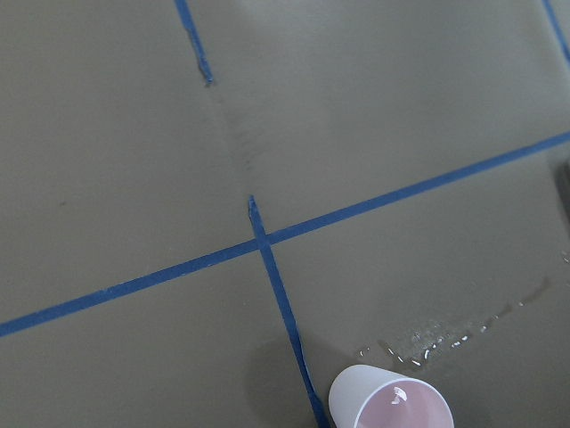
**Question:** what is distance of the point at x=445, y=167 to the camera
**Answer:** 407mm

**Question:** the point at x=534, y=136 or the point at x=272, y=234 nearer to camera
**Answer:** the point at x=272, y=234

**Question:** Tell me the distance from the viewpoint to the point at x=455, y=183.
**Answer:** 407mm

**Question:** What's the camera depth reading for the point at x=240, y=140?
**Answer:** 368mm

